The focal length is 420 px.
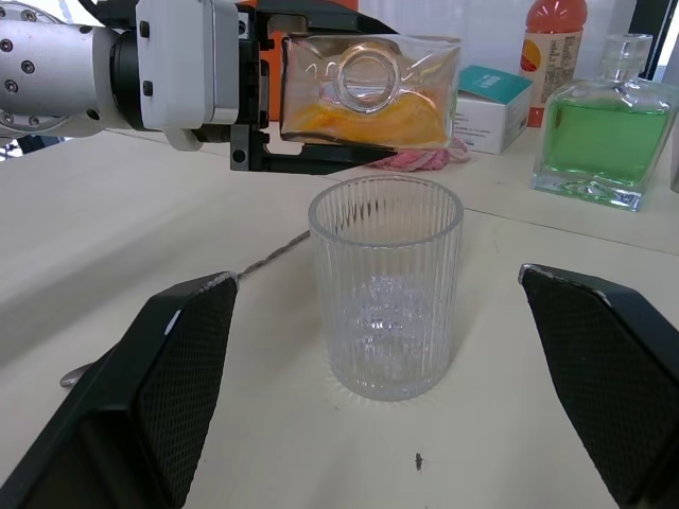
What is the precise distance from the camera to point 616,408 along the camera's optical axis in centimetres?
6.9

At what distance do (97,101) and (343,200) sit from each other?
0.122 meters

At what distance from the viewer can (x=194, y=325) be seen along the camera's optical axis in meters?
0.076

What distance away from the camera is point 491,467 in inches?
6.78

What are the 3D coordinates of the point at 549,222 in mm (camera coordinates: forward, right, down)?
(331, 167, -23)

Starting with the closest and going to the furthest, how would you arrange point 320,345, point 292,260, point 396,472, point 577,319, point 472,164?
point 577,319 < point 396,472 < point 320,345 < point 292,260 < point 472,164

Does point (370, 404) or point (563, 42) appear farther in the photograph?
point (563, 42)

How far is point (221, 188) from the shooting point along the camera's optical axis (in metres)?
0.427

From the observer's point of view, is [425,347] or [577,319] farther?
[425,347]

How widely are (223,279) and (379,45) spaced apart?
13.7 centimetres

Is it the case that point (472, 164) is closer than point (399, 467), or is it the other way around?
point (399, 467)

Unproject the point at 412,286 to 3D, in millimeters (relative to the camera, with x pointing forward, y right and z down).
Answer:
(171, 29, 15)

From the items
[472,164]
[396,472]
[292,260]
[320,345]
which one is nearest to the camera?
[396,472]

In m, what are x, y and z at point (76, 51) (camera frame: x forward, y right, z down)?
(0.181, -0.116, -0.088)

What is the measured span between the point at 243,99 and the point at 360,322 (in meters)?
0.117

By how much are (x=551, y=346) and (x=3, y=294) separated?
0.360 meters

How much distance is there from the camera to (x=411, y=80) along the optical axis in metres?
0.186

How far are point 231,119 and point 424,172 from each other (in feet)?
0.890

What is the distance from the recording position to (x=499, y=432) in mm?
185

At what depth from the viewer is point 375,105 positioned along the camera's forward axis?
0.190 meters

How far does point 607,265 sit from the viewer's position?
0.278 metres

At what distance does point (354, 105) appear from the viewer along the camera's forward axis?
191 millimetres

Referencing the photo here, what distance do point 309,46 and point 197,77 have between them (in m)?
0.051
